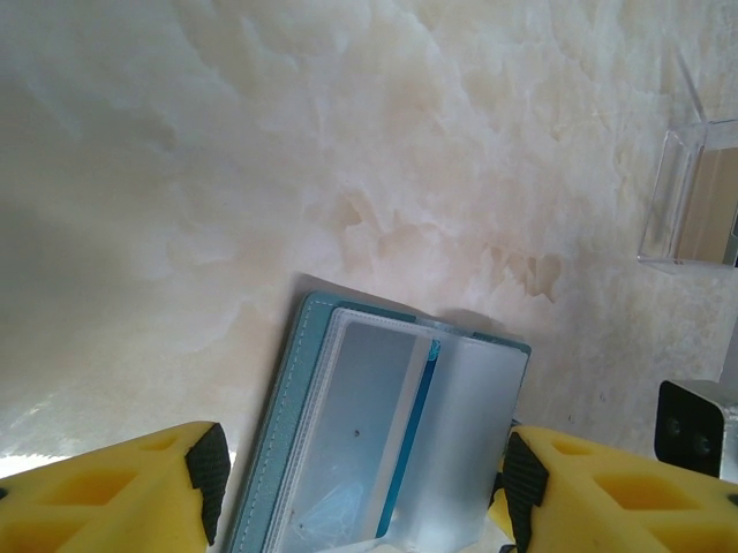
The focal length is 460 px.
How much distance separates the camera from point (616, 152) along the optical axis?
29.4cm

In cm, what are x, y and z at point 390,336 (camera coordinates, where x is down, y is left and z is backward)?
(2.1, -1.1, -17.2)

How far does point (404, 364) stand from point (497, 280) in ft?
0.263

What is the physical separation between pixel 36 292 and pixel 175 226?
0.118ft

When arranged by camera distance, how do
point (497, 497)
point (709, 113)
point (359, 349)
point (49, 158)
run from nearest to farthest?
point (49, 158)
point (359, 349)
point (497, 497)
point (709, 113)

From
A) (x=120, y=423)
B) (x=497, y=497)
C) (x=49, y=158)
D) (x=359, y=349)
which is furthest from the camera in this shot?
(x=497, y=497)

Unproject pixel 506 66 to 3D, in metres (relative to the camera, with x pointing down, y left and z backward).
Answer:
(-0.097, -0.066, -0.204)

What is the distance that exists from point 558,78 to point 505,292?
0.375 ft

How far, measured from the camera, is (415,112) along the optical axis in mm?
173

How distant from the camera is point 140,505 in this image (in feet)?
0.199

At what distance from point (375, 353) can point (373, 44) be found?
0.109m

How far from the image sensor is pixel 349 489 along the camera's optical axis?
6.74 inches

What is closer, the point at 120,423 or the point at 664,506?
the point at 664,506

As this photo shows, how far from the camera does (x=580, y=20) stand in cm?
23.8

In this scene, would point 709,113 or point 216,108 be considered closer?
point 216,108

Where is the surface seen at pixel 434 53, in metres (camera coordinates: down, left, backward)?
(-0.087, -0.028, -0.174)

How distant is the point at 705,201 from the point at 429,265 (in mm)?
263

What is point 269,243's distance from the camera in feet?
0.469

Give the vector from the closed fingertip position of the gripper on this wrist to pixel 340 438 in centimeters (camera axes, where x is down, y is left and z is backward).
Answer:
(2.3, 0.8, -7.0)

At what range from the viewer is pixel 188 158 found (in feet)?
0.402

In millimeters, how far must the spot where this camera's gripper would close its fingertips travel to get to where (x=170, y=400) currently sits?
68

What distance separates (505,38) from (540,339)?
6.52 inches

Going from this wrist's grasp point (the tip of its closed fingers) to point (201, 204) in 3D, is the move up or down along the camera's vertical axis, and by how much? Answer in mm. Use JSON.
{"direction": "up", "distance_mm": 56}

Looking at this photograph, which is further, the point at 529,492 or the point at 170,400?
the point at 170,400

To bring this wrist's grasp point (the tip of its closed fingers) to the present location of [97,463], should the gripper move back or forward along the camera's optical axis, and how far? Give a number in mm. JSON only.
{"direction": "back", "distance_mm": 22}

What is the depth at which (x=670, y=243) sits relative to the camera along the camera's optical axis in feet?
1.285

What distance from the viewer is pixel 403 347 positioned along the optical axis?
0.178 meters
